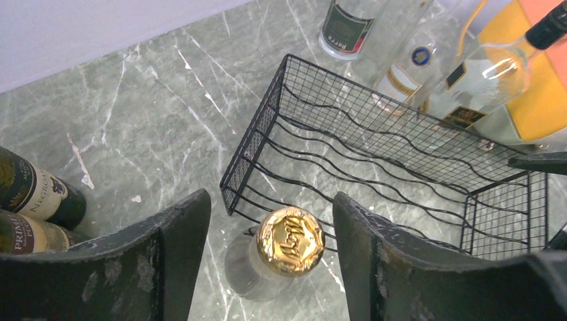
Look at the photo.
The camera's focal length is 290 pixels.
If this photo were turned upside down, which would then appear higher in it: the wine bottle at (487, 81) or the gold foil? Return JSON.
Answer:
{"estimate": "the gold foil"}
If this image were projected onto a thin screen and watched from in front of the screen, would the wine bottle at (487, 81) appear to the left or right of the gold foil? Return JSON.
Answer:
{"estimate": "right"}
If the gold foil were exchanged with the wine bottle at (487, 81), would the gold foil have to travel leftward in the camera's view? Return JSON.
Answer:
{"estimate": "no"}
